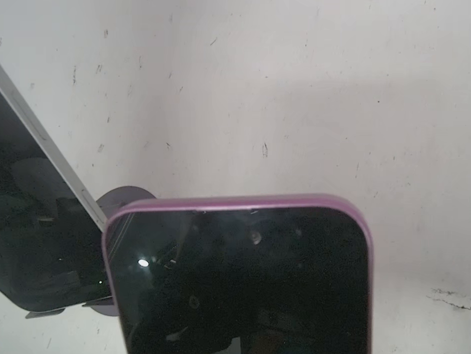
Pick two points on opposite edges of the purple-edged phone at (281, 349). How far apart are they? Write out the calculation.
Real size ≈ 6.6 cm
Edge pixels: (128, 349), (370, 349)
Size in pixels = 370 − 128 = 242 px
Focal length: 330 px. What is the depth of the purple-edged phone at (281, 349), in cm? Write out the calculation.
Distance = focal length × real size ÷ size in pixels = 330 × 6.6 ÷ 242 = 9.0 cm
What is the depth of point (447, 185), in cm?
21.4
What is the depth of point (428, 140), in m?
0.223
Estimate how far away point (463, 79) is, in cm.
22.8
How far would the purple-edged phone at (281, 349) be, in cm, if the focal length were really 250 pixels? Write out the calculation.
Distance = focal length × real size ÷ size in pixels = 250 × 6.6 ÷ 242 = 6.8 cm
